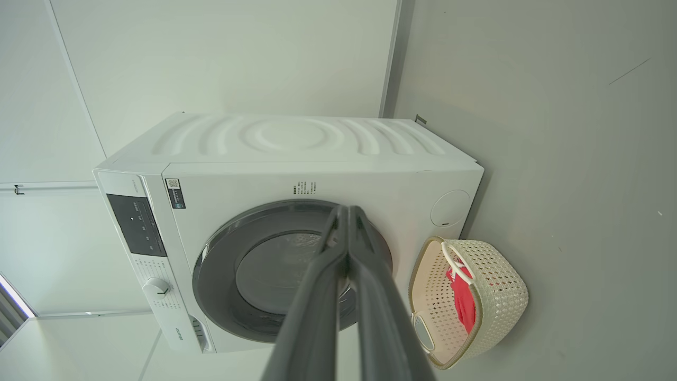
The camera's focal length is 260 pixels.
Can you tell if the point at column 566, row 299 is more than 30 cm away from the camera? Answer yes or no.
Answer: Yes.
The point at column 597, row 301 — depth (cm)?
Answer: 38.0
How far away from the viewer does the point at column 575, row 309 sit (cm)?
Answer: 41.2
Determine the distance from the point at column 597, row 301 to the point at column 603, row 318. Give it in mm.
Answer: 24
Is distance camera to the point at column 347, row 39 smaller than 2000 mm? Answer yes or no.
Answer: Yes.
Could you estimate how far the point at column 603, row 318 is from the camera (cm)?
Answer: 36.9
